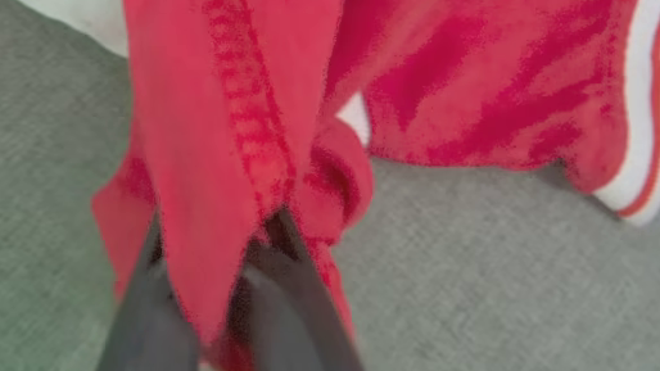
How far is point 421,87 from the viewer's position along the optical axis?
0.458 feet

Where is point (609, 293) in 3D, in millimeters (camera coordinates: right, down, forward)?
(66, 25, 165)

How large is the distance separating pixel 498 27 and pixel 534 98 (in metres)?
0.018

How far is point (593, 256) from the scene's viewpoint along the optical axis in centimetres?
16.3

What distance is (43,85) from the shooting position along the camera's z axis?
0.378ft

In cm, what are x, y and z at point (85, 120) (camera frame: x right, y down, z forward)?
(-4.8, -1.3, 11.8)

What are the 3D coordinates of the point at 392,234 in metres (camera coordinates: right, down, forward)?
(0.013, 0.010, 0.142)

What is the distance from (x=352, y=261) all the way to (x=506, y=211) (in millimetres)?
41

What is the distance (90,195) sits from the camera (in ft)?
0.384

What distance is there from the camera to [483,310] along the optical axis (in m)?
0.150

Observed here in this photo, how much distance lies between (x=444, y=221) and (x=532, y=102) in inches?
1.33

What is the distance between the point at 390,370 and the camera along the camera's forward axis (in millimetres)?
140

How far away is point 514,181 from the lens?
155 millimetres

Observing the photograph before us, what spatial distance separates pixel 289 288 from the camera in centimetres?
7.4

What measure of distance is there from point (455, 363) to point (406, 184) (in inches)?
1.58

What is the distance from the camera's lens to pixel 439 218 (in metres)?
0.147
